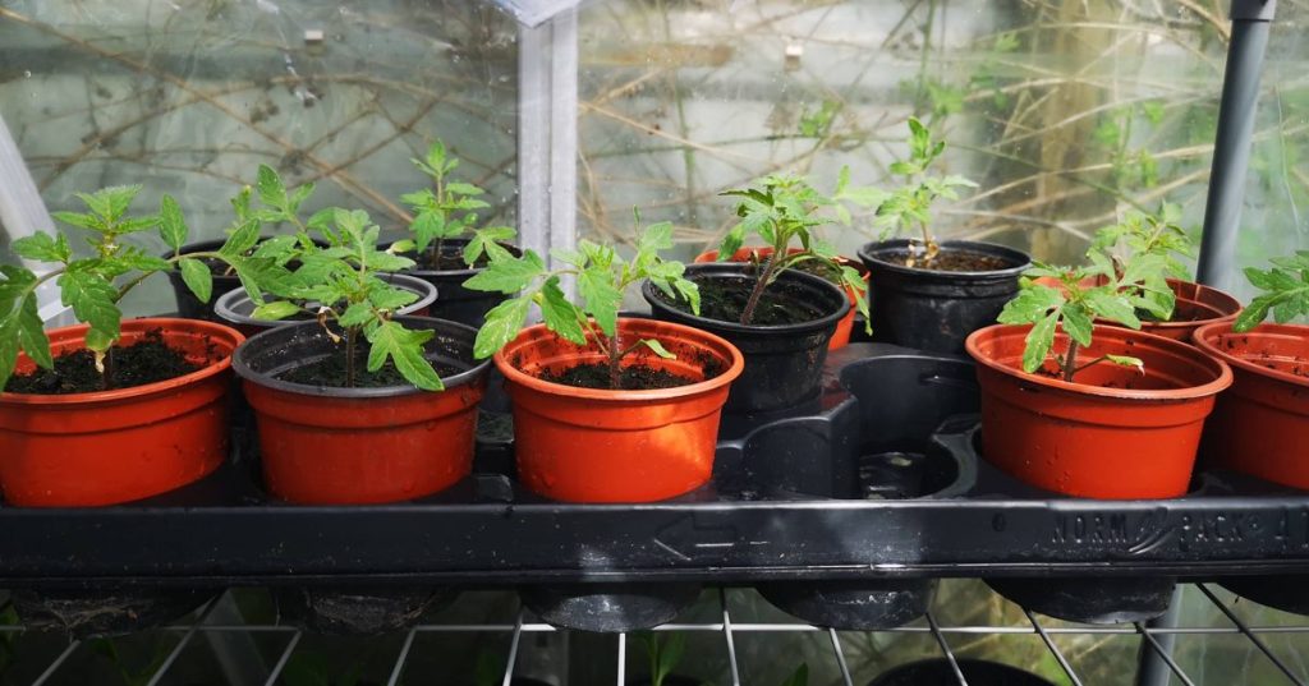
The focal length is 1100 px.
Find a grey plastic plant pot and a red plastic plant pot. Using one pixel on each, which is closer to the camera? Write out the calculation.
Grey plastic plant pot: pixel (253, 326), depth ≈ 60.7 cm
Red plastic plant pot: pixel (1096, 414), depth ≈ 53.0 cm
Comparison: 53.0 < 60.7
Answer: red plastic plant pot
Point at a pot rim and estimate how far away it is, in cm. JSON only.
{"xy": [1099, 388], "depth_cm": 52.3}
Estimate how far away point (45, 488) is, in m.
0.506
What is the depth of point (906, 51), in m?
0.830
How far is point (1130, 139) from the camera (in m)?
0.844
